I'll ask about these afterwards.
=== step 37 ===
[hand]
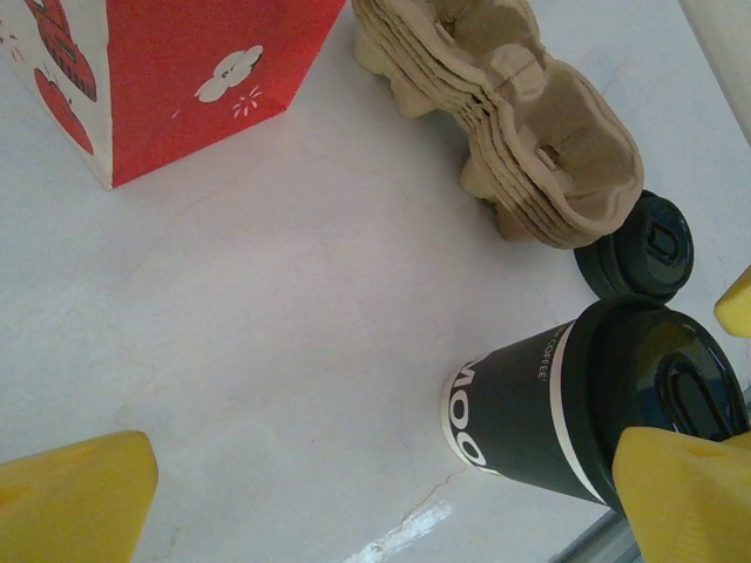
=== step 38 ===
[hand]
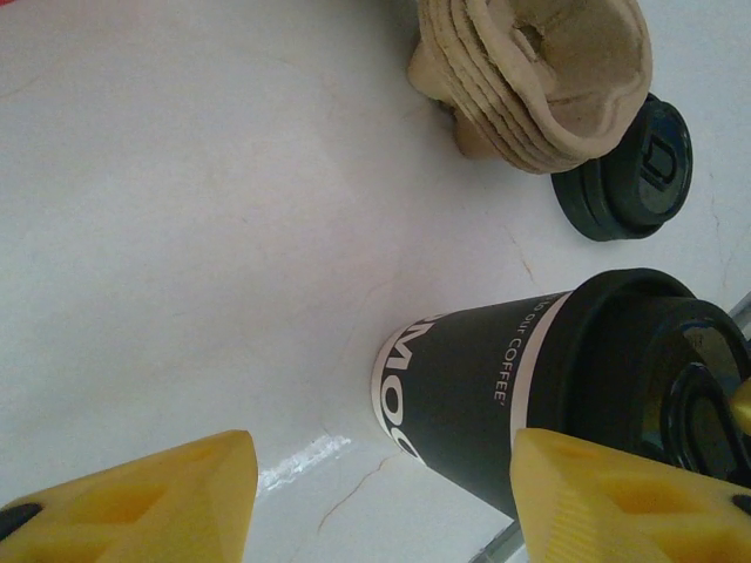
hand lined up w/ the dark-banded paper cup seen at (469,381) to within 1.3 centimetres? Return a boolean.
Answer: false
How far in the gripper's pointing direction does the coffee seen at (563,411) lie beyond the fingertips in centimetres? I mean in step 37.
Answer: 6.2 centimetres
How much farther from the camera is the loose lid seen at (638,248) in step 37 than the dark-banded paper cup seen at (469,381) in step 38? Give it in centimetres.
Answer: 17.4 centimetres
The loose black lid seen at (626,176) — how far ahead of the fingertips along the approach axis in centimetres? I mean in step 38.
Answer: 18.5 centimetres
